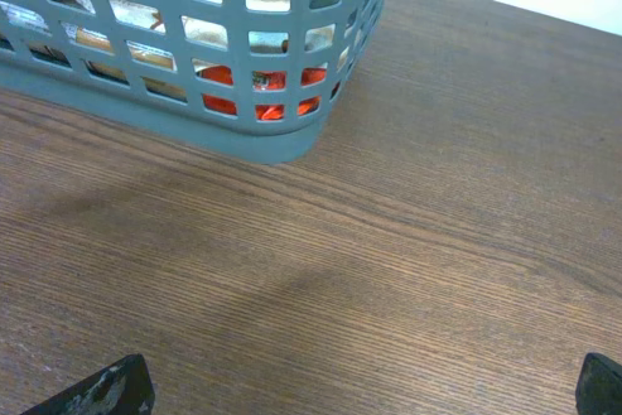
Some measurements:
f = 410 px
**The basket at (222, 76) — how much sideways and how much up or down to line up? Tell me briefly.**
0.082 metres left and 0.053 metres up, roughly.

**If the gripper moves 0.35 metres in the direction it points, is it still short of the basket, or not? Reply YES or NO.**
NO

